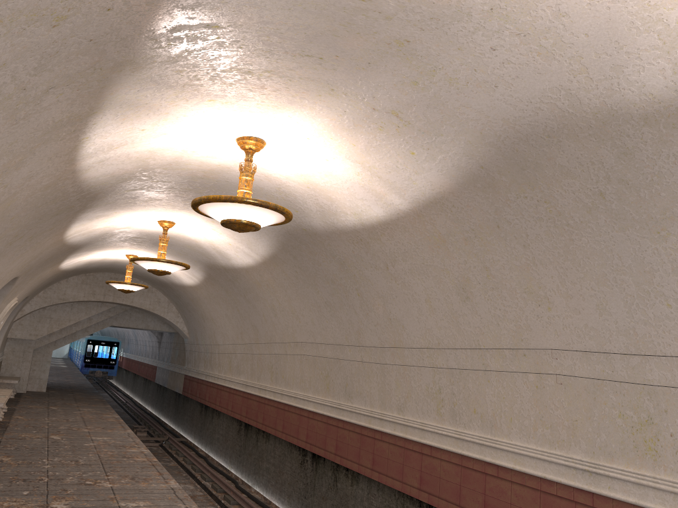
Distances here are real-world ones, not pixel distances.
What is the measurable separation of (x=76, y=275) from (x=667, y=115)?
17876 mm

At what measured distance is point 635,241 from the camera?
4372mm

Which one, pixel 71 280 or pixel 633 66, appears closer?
pixel 633 66

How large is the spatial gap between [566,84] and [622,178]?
0.85m

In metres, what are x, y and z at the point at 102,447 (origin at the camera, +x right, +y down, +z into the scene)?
(-4.22, 3.45, 10.47)

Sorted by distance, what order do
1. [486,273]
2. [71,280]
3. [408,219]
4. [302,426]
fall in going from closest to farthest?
[486,273] → [408,219] → [302,426] → [71,280]

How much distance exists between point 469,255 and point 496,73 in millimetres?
2383

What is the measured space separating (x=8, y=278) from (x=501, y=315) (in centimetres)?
795

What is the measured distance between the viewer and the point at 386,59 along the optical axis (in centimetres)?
415

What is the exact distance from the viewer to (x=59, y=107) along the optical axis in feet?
12.7

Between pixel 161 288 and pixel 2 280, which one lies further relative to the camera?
pixel 161 288

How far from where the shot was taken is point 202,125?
5.51 m

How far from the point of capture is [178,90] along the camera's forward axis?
4.52 m

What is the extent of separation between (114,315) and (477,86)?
762 inches

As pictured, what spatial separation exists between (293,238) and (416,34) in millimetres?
5218

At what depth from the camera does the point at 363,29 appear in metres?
3.81

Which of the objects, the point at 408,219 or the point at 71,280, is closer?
the point at 408,219

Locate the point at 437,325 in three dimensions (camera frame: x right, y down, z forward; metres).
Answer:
(1.17, 0.86, 7.01)

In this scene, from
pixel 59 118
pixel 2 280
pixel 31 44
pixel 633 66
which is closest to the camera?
pixel 31 44

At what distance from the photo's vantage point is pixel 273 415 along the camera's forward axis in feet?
39.7

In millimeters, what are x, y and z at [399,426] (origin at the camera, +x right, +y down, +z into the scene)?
(811, 2309, 7862)

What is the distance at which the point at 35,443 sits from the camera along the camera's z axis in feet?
33.7

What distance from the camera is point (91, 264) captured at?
635 inches
